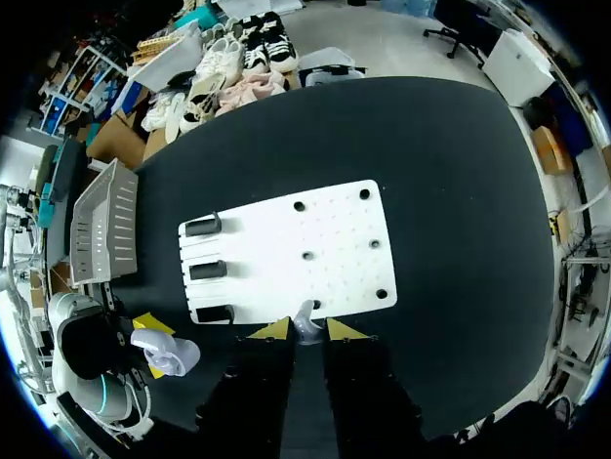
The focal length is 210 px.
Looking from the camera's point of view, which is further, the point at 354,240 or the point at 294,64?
the point at 294,64

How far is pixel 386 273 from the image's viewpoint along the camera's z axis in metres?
0.228

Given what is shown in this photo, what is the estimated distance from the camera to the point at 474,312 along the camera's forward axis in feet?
0.668

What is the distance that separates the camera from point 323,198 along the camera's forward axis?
25.0 centimetres

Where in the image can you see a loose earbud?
[305,319]

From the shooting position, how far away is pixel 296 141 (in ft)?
0.903

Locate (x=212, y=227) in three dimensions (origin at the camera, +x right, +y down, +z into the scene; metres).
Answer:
(-0.122, -0.004, 0.251)

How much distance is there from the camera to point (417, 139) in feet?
0.804

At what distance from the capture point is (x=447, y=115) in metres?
0.239

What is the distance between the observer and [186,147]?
31.6cm

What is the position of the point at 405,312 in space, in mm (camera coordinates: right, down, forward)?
(128, 105, 225)

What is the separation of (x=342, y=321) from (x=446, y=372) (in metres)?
0.199

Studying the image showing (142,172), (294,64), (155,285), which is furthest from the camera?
(294,64)

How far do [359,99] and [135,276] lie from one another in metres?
0.530

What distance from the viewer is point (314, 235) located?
24.7 centimetres

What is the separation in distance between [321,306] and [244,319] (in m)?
0.108

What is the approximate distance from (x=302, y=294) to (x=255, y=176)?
0.173 metres

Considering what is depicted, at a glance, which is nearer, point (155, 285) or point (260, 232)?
point (260, 232)
